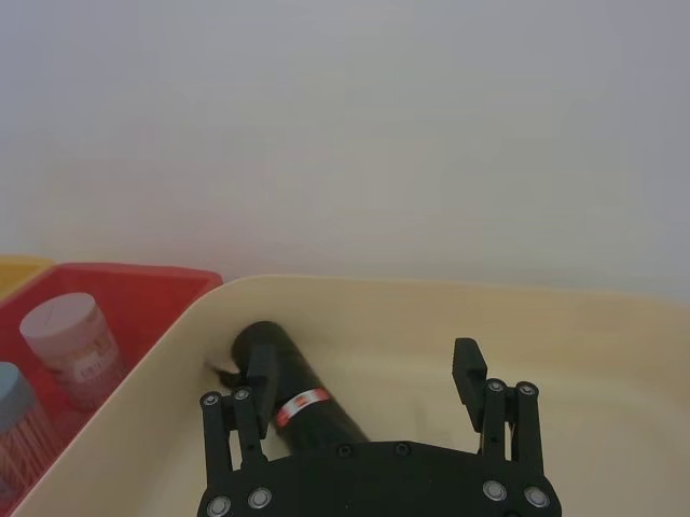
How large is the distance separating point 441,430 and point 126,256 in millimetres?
398

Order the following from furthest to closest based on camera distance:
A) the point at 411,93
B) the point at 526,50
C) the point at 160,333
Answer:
1. the point at 160,333
2. the point at 411,93
3. the point at 526,50

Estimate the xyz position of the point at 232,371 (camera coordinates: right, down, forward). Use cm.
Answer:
(-8.9, 9.0, 33.6)

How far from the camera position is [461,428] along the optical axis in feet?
0.980

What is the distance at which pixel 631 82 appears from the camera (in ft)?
0.963

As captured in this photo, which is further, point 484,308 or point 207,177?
point 207,177

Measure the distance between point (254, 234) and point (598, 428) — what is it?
33.6cm

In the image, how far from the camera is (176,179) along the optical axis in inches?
16.69

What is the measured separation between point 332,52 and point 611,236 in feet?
0.895

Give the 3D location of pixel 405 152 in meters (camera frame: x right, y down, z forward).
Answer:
(0.051, -0.088, 0.356)

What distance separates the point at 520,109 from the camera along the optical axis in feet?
1.045

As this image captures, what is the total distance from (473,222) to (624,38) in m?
0.165

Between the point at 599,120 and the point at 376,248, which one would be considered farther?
the point at 376,248

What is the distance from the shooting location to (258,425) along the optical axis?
139mm

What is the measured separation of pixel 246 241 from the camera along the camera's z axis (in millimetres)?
444

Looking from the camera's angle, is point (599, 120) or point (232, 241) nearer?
point (599, 120)

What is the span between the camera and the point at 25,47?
38.9 cm

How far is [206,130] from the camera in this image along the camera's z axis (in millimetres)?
389

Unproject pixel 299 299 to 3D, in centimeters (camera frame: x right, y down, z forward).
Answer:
(-3.7, 3.4, 34.5)

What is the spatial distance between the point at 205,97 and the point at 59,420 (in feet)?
0.952

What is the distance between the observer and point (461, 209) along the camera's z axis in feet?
1.214

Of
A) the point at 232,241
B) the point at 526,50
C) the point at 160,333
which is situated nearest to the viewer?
the point at 526,50

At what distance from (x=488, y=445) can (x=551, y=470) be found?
184mm
